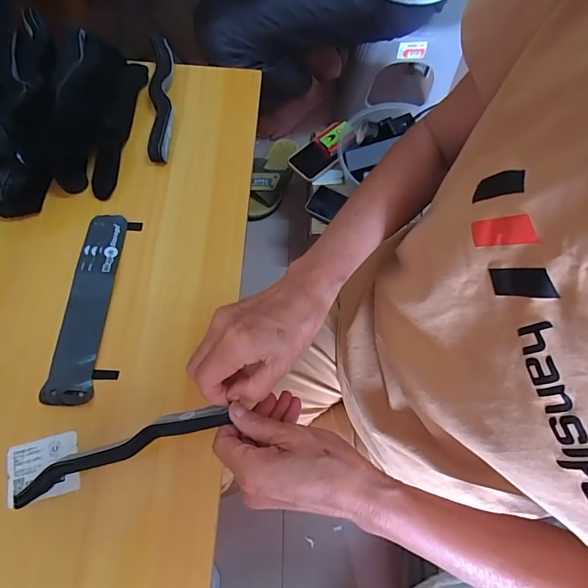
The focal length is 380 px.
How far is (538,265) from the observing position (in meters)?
0.19

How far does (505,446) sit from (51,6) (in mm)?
1148

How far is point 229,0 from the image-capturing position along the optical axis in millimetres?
680

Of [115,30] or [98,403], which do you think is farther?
[115,30]

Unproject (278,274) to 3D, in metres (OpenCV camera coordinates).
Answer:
(-0.040, -0.047, 0.927)

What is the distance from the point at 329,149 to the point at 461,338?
0.68 metres

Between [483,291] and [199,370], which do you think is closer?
[483,291]

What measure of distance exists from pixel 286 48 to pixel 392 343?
2.277 feet

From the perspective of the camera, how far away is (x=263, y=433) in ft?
0.89

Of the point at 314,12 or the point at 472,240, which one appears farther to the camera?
the point at 314,12

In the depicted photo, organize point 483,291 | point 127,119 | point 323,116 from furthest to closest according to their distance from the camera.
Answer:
1. point 323,116
2. point 127,119
3. point 483,291

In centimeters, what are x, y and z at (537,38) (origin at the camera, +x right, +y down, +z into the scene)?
(12.9, -13.5, 20.9)

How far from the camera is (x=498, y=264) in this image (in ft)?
0.71

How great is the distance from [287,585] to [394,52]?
1157 mm

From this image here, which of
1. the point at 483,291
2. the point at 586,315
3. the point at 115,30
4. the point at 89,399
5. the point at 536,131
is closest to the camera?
the point at 586,315

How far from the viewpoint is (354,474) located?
0.25 metres

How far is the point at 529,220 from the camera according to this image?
195 millimetres

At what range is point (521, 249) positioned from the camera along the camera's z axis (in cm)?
20.0

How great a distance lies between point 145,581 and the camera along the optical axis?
30.1 cm

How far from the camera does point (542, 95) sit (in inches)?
7.94

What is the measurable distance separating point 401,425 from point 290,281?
0.556ft

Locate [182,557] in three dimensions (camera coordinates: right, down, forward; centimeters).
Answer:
(-9.1, 21.5, 31.0)

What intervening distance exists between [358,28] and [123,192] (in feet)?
2.11
